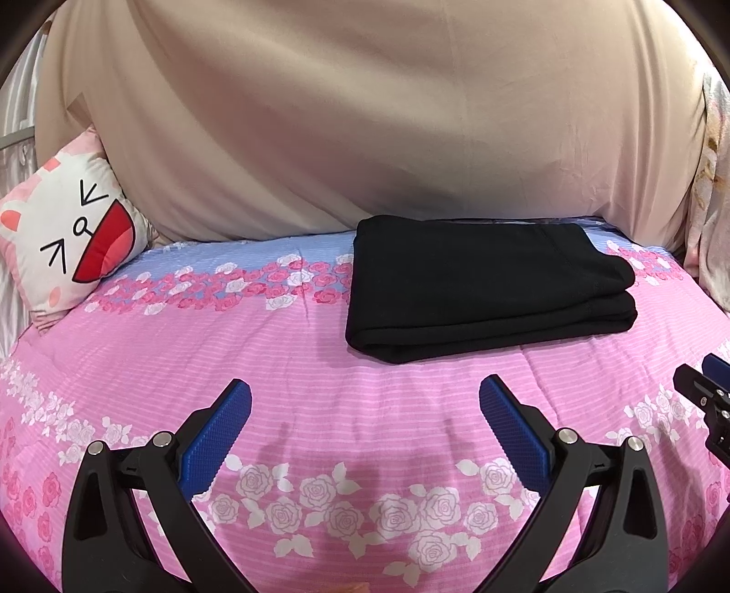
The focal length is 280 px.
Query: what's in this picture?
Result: A folded black garment lies on a pink floral bedspread in front of a beige fabric-covered backrest, with a cartoon-face pillow to the left and black and blue gripper jaws in the foreground.
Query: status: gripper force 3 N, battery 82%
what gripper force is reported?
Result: 3 N
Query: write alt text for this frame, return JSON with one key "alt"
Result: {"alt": "Robot gripper facing a folded black garment on a pink floral bedspread"}
Query: please estimate depth for the pink floral bedspread at column 320, row 361
Answer in a sentence.
Result: The range from the camera to the pink floral bedspread at column 320, row 361 is 233 mm.
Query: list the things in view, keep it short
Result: folded black cloth, floral bedspread, pillow, beige backrest, gripper jaws
